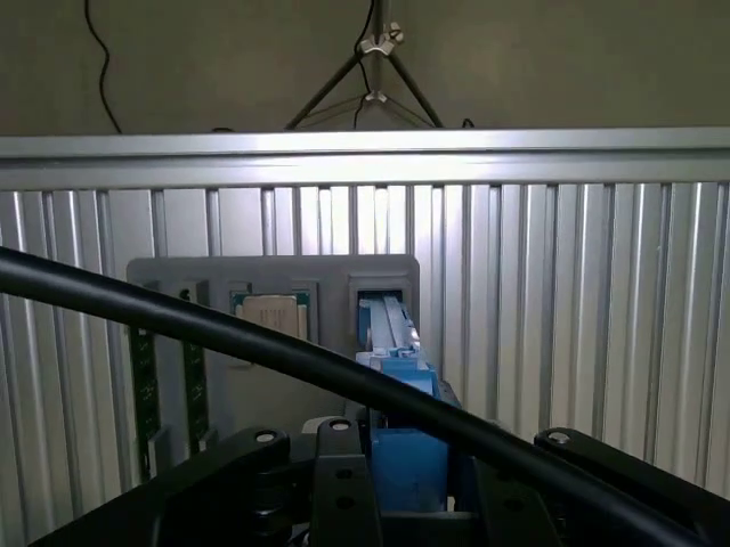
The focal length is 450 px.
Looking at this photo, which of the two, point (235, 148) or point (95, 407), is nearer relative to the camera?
point (235, 148)

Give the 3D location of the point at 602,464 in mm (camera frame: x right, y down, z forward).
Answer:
(51, 40, 96)

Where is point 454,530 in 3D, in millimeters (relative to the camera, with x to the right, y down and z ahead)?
(16, 45, 80)

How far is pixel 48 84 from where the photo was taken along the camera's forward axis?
1148 mm

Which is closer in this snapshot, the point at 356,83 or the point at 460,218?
the point at 460,218

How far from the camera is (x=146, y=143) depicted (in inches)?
12.25

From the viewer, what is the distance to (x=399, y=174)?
0.314 meters

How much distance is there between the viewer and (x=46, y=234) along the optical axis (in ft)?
1.050

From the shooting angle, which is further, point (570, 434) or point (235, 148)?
point (235, 148)

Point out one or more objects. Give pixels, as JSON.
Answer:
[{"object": "black cable", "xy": [229, 335]}]

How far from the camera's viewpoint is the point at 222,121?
1151 millimetres

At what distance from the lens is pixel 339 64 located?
114.4 centimetres

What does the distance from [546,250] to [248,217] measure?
214 millimetres

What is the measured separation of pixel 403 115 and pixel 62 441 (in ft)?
3.073

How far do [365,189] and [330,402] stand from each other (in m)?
0.154

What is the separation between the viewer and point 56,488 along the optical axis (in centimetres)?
34.1

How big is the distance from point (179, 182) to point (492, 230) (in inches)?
8.81

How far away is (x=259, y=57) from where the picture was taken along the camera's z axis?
1.143 meters
